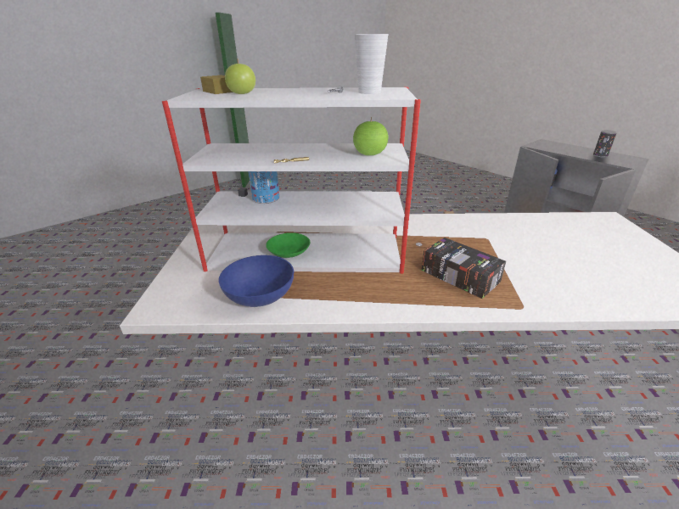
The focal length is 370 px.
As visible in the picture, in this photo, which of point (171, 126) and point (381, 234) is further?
point (381, 234)

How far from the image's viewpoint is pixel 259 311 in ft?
2.737

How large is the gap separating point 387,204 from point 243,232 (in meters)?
0.481

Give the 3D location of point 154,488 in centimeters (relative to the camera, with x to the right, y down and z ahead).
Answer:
(-63.5, 80.0, 125.5)

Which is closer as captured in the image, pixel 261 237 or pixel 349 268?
pixel 349 268

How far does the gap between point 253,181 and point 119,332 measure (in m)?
1.460

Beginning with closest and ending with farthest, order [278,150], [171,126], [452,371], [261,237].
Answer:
[171,126] → [278,150] → [261,237] → [452,371]

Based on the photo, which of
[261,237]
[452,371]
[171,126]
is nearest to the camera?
[171,126]

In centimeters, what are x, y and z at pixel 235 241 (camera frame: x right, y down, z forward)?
(-30.8, -3.9, 108.6)

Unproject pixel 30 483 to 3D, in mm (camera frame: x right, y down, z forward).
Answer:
(-1071, 794, 1274)

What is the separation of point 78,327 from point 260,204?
1.605m

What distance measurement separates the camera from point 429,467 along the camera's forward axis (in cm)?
130.7

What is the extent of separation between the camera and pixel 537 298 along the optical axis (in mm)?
866

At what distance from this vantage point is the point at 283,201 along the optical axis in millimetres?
993

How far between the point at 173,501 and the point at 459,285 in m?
1.172

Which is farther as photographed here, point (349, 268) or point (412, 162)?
point (349, 268)

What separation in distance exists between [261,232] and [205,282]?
287mm

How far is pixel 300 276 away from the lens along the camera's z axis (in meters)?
0.948

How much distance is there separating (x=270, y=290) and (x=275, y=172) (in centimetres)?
30.8

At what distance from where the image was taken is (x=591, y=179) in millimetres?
2050

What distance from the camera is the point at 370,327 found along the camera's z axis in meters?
0.805

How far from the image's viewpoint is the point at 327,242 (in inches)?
42.35

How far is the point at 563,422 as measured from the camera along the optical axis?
1.451 metres
